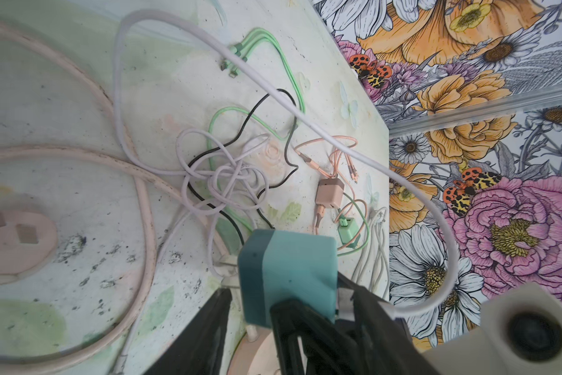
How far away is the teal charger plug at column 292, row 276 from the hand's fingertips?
1 cm

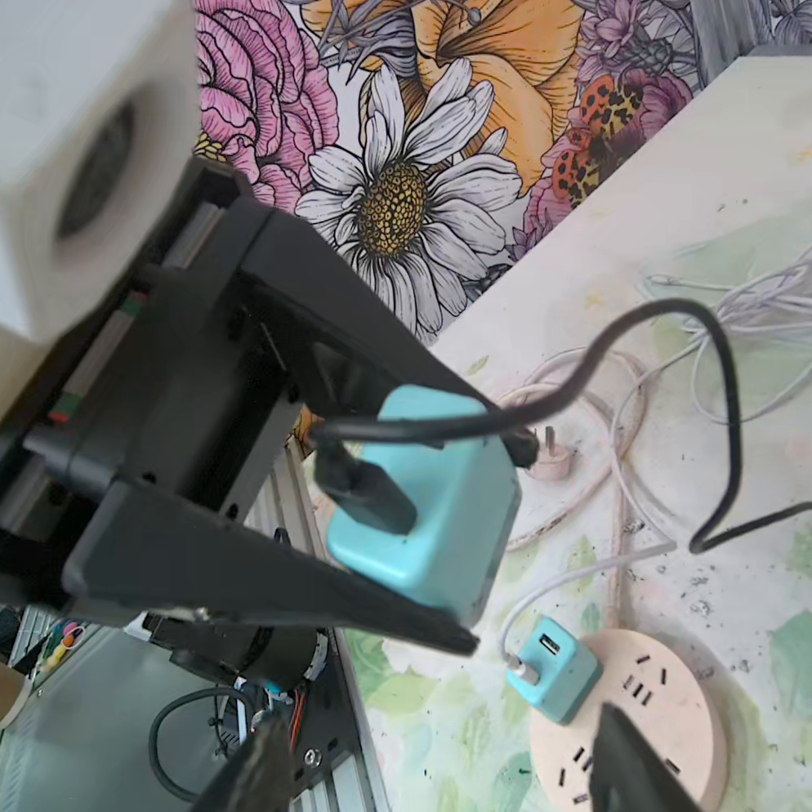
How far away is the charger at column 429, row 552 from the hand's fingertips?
3 cm

